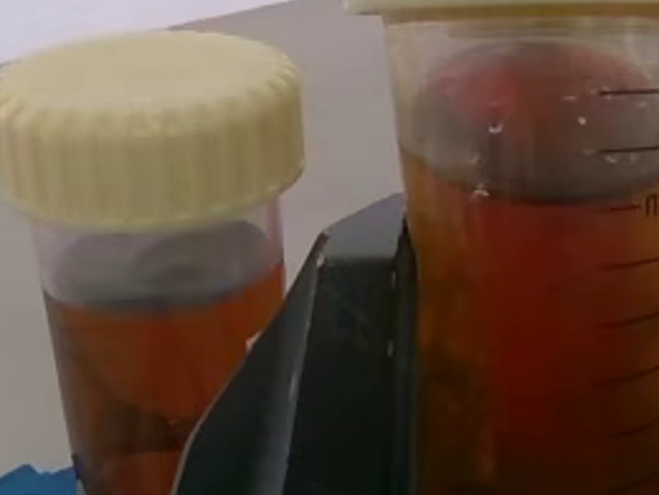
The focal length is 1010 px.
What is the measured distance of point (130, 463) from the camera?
0.437 feet

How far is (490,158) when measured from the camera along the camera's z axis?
0.08 meters

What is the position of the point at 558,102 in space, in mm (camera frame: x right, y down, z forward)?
(17, -11, 74)

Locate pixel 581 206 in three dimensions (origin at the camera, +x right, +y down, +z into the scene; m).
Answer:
(0.020, -0.003, 0.076)

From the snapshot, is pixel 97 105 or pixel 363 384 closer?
pixel 363 384

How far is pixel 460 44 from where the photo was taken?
0.252 ft

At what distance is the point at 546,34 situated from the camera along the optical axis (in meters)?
0.07

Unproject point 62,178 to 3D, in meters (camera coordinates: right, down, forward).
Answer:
(-0.030, -0.008, 0.117)

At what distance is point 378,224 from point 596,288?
2.8 centimetres

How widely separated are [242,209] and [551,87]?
0.04 metres

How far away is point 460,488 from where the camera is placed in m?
0.09

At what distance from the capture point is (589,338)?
0.08 meters

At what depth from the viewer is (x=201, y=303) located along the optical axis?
118mm

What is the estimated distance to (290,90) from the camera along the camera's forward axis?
116 millimetres

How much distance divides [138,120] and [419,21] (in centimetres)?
4.2

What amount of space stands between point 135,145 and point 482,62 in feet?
0.15

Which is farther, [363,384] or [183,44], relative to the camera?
[183,44]

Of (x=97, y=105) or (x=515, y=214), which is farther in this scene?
(x=97, y=105)

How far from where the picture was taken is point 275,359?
7.9 cm
